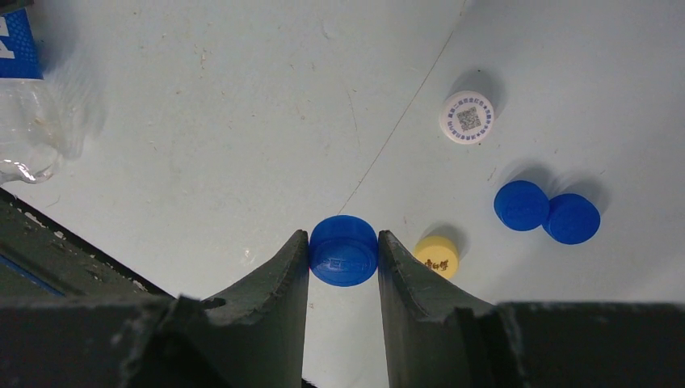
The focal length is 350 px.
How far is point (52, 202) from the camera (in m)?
0.279
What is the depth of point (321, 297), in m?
0.270
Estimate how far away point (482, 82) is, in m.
0.201
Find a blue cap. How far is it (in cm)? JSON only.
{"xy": [343, 252], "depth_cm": 13.5}
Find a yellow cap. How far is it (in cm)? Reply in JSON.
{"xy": [436, 255], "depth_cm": 23.0}
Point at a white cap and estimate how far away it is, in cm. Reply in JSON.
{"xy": [466, 116], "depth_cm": 19.6}
